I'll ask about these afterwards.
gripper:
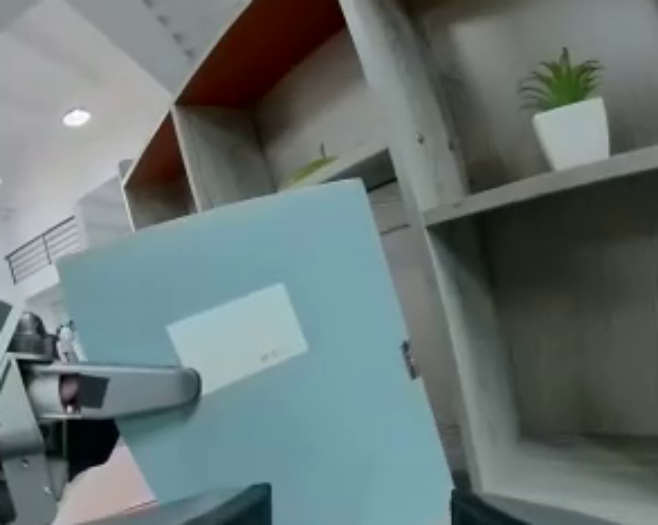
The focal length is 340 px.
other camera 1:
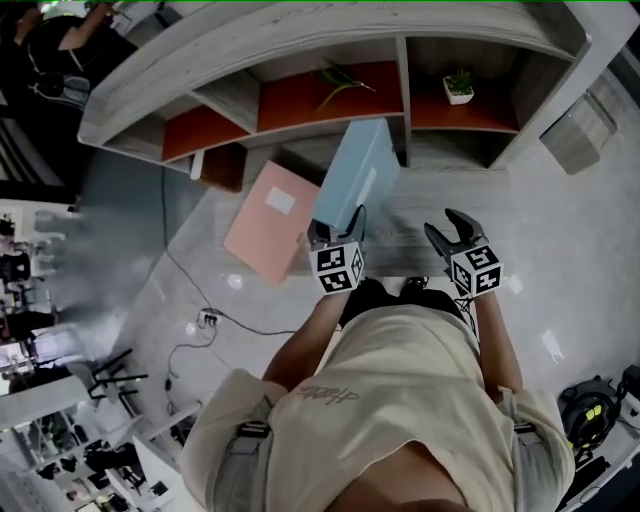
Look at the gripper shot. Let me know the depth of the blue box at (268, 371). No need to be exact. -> The blue box at (268, 371) is at a depth of 23 centimetres.
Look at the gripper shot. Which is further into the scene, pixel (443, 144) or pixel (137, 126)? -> For pixel (443, 144) versus pixel (137, 126), the deeper object is pixel (137, 126).
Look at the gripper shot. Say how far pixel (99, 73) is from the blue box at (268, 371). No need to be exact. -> Straight-line distance, pixel (99, 73) to the blue box at (268, 371): 416 centimetres.
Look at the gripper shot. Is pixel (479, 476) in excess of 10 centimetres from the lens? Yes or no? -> Yes.
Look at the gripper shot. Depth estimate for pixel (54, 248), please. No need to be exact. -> Seen from the camera, pixel (54, 248) lies at a depth of 455 centimetres.
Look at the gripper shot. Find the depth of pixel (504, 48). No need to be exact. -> Pixel (504, 48) lies at roughly 29 centimetres from the camera.
